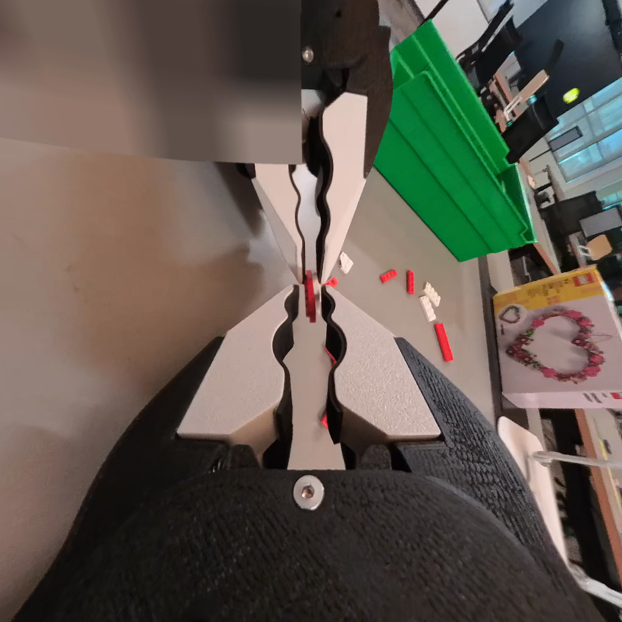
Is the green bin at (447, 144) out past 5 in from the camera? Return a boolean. True
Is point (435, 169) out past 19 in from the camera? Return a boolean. False
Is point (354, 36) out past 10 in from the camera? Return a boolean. False
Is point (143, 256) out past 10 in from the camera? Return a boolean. False
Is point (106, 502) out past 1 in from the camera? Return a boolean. True
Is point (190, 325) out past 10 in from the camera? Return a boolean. False
